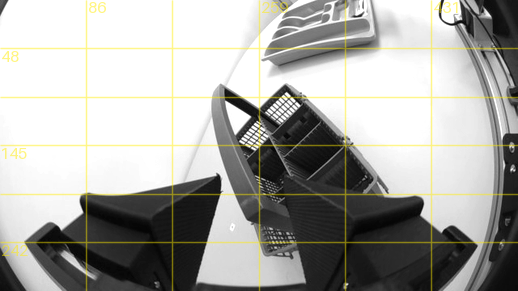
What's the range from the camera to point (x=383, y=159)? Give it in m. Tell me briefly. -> About 0.231 m from the camera.
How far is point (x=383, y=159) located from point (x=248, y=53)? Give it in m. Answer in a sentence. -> I get 0.755 m.
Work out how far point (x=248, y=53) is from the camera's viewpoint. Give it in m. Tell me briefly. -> Estimated at 0.820 m.
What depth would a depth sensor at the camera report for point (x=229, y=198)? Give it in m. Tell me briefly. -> Around 0.454 m.
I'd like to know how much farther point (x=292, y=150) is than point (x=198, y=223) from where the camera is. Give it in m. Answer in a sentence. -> I'd say 0.167 m.
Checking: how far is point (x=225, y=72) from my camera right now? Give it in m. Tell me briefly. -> 0.838 m from the camera.
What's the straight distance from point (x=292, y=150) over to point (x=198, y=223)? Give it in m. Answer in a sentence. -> My estimate is 0.185 m.
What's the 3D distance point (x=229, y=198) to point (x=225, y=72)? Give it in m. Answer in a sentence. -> They're about 0.601 m apart.
